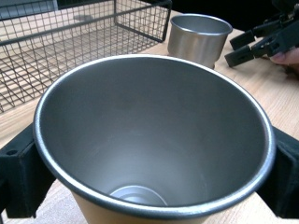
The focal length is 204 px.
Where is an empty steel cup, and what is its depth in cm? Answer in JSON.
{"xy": [152, 140], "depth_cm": 13.0}
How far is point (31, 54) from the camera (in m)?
0.346
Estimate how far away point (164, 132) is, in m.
0.122
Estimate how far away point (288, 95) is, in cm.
29.9
